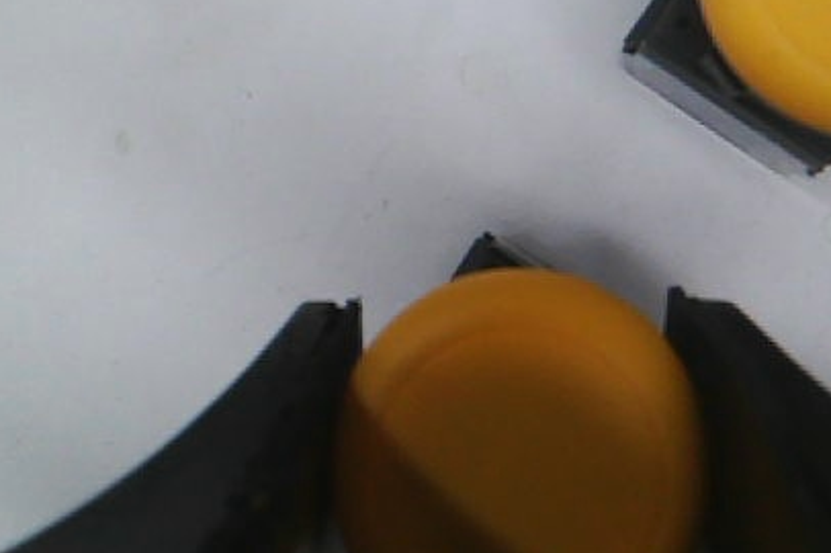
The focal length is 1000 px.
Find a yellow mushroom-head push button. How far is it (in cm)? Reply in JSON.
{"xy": [518, 494], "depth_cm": 9.7}
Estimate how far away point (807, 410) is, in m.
0.094
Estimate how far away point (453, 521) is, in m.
0.097
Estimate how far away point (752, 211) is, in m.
0.175
